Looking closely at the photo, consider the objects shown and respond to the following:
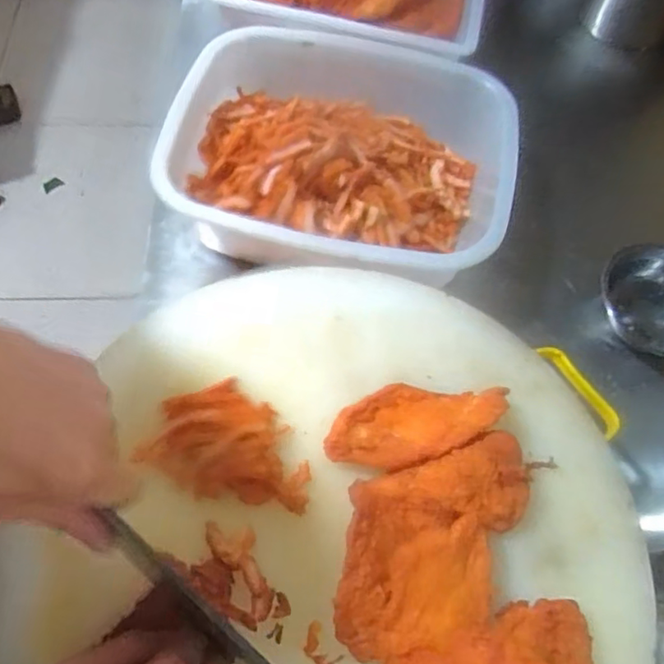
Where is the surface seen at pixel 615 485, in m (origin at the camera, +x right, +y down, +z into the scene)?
(0.196, 0.106, 0.400)

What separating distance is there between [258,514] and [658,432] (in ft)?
1.28

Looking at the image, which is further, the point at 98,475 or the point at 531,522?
the point at 531,522

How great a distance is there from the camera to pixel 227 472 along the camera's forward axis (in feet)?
1.23

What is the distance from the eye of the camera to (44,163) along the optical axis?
5.541 feet

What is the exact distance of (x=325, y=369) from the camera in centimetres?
43.3

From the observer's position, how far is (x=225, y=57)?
1.965ft

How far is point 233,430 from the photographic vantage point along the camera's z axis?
37.7 centimetres

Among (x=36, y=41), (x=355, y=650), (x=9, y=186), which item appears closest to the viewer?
(x=355, y=650)

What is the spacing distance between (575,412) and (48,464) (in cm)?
35.1

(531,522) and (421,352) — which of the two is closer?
(531,522)

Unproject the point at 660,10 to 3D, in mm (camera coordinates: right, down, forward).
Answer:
(435, -426, 766)

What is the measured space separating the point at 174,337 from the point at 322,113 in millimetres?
323

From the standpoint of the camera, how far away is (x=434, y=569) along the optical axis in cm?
33.5

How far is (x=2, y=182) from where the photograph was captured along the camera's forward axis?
163.2 cm

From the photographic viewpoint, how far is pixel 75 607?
366 millimetres

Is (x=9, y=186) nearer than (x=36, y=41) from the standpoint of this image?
Yes

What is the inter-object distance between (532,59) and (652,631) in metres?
0.76

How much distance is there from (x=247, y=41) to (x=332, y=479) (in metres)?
0.47

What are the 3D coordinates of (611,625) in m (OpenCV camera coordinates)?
(0.174, 0.183, 0.360)

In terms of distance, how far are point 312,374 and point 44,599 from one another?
22.5 centimetres

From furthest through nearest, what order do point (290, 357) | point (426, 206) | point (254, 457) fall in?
point (426, 206) > point (290, 357) > point (254, 457)

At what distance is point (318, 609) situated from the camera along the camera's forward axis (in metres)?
0.36
